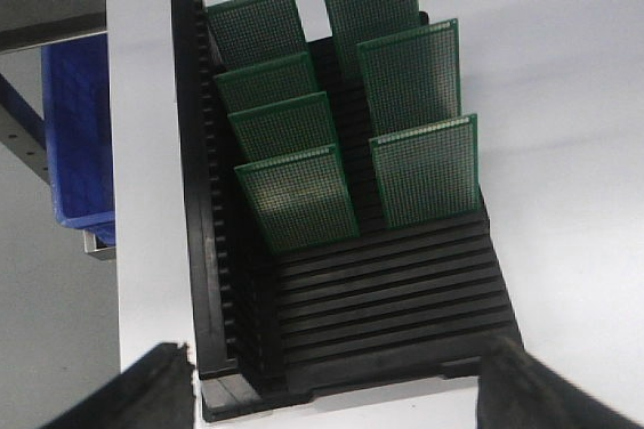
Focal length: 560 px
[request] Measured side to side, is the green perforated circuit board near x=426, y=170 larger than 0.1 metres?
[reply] No.
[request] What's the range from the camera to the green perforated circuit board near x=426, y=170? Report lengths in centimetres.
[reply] 32.8 centimetres.
